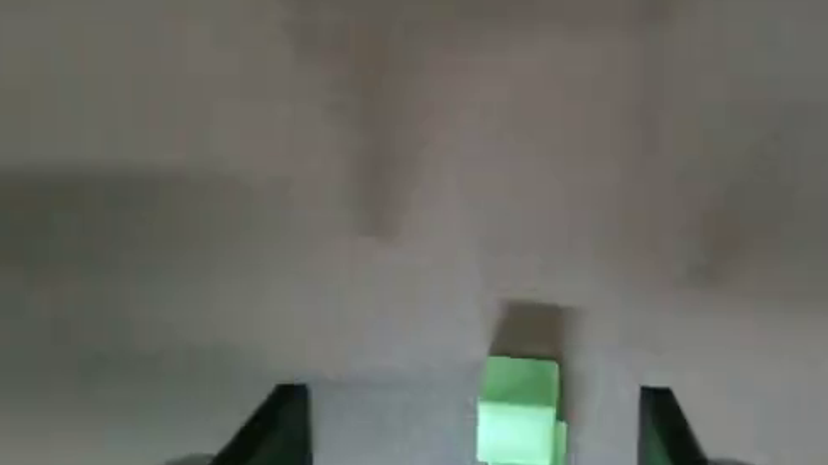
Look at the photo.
How far is it, along the gripper's heading, from the fingertips to the green magnetic cube at (519, 389)? Roughly is fine. Reply in plain English.
Answer: 1 centimeter from the fingertips.
How far do I shift left or right to line up with the green magnetic cube at (519, 389)? Roughly is fine. Reply in plain English.
Answer: Roughly 1 centimeter to the right for the green magnetic cube at (519, 389).
